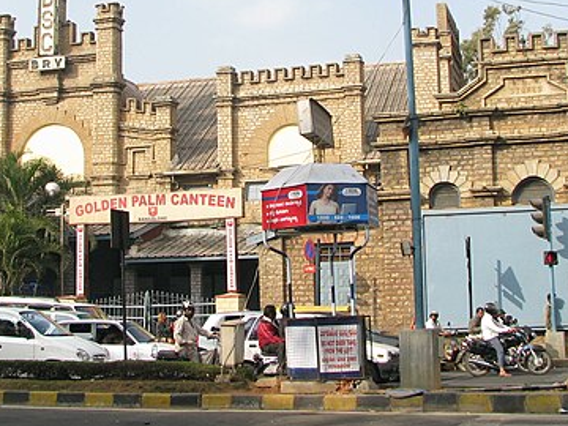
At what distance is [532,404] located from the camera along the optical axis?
1502 cm

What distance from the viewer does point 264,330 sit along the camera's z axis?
62.9ft

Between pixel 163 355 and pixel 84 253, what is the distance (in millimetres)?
15502

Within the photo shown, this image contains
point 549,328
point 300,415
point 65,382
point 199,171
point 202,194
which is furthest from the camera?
point 199,171

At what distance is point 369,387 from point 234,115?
27730mm

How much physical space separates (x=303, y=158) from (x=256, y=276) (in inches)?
211

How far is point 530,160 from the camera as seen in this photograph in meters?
31.4

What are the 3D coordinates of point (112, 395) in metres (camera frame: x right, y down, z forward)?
(-2.75, 2.92, 16.95)

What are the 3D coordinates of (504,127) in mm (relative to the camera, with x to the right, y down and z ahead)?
(6592, -2587, 31871)

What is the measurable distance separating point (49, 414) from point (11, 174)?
24.9 m

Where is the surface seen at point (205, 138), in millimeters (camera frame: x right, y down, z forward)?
(-3420, -3281, 45969)

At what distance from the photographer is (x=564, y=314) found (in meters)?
29.3

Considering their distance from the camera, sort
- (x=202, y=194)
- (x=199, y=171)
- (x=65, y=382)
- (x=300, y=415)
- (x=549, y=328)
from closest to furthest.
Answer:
(x=300, y=415)
(x=65, y=382)
(x=549, y=328)
(x=202, y=194)
(x=199, y=171)

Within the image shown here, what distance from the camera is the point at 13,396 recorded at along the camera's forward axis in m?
17.4

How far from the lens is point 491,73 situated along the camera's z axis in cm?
3229

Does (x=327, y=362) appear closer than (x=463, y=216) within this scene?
Yes

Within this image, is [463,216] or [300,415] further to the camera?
[463,216]

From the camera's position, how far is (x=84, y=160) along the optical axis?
44.5 m

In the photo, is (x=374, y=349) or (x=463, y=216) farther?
(x=463, y=216)

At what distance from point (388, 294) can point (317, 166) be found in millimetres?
15461

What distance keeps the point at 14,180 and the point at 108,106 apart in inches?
255

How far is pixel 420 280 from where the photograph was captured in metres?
17.4

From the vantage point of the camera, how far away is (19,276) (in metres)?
37.6
